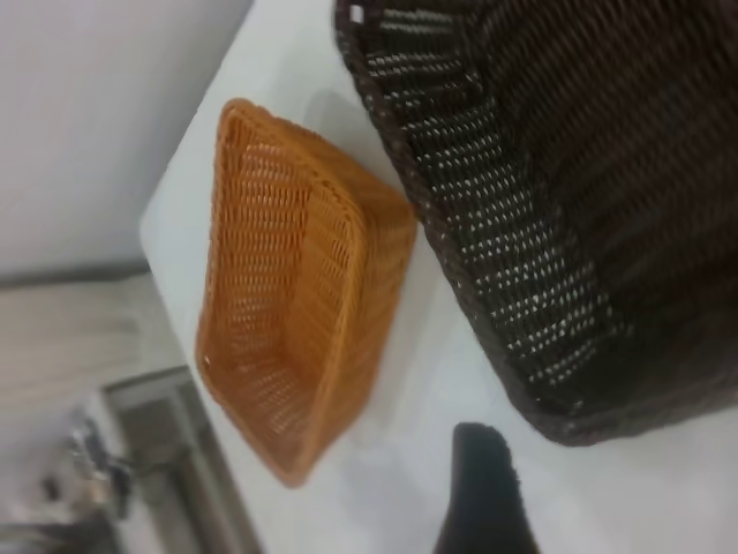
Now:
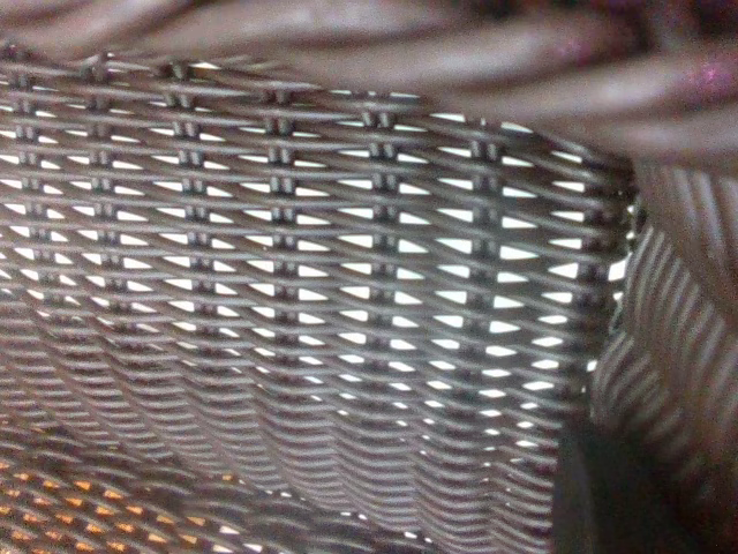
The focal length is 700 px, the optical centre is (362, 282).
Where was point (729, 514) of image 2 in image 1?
on the gripper
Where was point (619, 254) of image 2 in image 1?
out of view
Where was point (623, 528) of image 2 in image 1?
on the gripper
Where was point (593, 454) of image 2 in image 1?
on the gripper
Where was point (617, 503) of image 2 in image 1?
on the gripper
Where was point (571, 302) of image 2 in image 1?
out of view
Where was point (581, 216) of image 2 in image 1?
out of view
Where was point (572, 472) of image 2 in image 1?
on the gripper
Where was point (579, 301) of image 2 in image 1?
out of view
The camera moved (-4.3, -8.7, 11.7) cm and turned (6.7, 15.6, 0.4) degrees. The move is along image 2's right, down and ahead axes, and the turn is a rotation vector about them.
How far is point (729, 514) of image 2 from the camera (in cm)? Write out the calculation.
Match in image 1: it moves with the camera, so can't triangulate
Depth by eye ≈ 9.7 cm
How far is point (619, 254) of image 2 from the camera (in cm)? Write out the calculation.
Match in image 1: out of view, so can't triangulate
Depth by eye ≈ 14.1 cm
